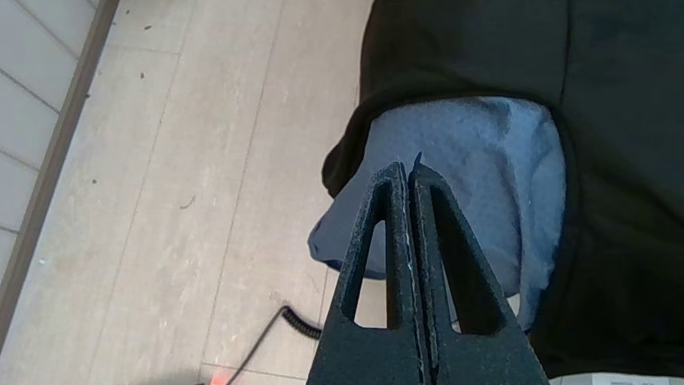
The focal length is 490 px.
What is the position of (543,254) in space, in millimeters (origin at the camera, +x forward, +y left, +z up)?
(391, -164, -51)

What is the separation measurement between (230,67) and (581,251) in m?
0.907

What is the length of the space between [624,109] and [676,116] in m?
0.042

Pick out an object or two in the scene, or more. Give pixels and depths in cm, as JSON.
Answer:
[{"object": "draped sleeve", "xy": [468, 16], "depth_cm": 38.5}]

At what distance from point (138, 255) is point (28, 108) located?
0.368 metres

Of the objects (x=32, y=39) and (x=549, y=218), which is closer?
(x=549, y=218)

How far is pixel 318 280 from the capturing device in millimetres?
968

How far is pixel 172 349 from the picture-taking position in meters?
0.971

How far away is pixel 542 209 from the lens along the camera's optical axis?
1.239ft

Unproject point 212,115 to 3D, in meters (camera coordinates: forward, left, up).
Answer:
(1.079, 0.279, 0.166)

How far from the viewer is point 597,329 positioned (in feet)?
1.415

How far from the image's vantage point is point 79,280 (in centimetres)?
102.9

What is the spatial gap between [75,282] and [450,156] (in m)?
0.925

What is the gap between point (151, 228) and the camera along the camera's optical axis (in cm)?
103.5

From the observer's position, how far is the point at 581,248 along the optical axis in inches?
14.70

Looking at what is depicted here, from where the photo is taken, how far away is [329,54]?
1.080m

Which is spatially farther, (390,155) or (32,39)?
(32,39)

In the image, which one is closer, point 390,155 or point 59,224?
point 390,155
